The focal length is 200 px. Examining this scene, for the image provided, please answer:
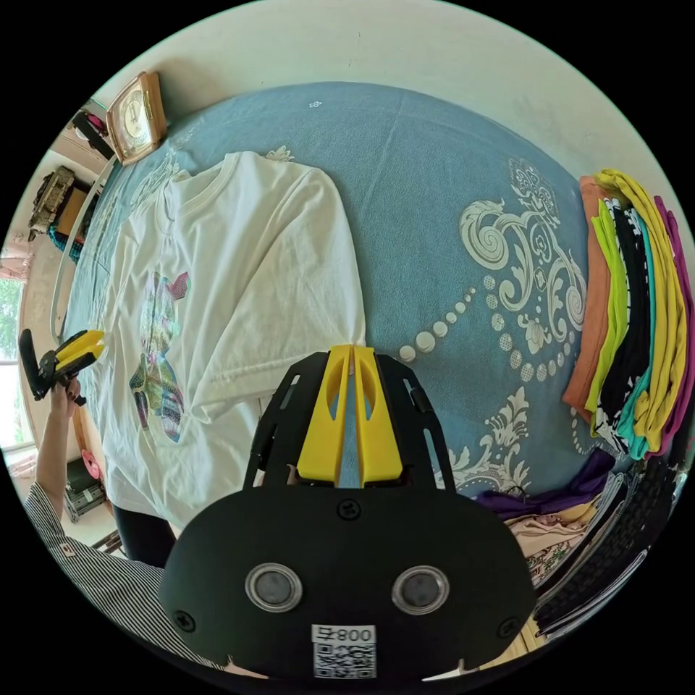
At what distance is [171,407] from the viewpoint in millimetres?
299

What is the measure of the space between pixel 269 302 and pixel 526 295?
15.71 inches

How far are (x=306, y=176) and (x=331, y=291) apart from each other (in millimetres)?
215

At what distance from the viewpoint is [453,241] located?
250 millimetres

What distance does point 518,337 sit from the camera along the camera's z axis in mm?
245

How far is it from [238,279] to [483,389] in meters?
0.400

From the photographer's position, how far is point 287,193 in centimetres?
26.3

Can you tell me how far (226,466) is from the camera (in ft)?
0.946

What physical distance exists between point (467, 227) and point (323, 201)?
0.222 metres

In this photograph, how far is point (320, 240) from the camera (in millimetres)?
262

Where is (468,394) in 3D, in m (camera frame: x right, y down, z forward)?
(0.165, 0.055, 0.254)

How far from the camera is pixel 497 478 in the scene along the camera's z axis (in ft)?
0.817

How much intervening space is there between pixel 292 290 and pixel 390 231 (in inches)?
6.51

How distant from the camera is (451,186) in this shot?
0.243 m

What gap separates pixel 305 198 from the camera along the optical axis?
260 millimetres

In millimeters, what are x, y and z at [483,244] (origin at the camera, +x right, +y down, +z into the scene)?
(204, -169, 245)

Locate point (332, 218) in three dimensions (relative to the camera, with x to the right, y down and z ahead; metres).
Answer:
(-0.025, -0.198, 0.258)

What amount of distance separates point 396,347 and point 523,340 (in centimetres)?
20.4
